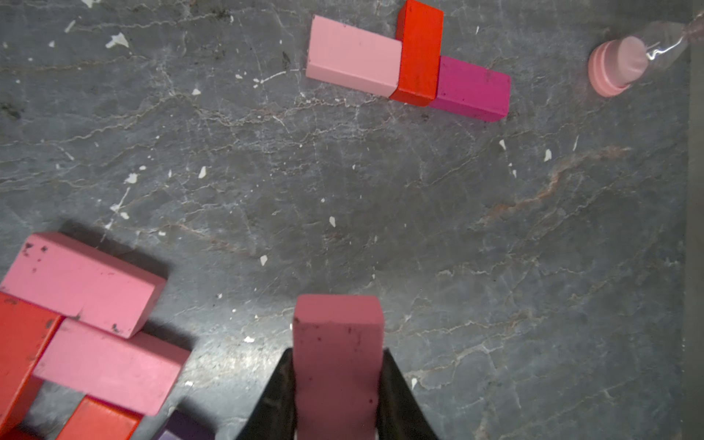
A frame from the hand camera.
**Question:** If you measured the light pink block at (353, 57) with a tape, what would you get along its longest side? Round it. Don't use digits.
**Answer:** six centimetres

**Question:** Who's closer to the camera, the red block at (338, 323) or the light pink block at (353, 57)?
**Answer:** the red block

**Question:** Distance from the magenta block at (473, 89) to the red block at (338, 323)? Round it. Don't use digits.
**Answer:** eighteen centimetres

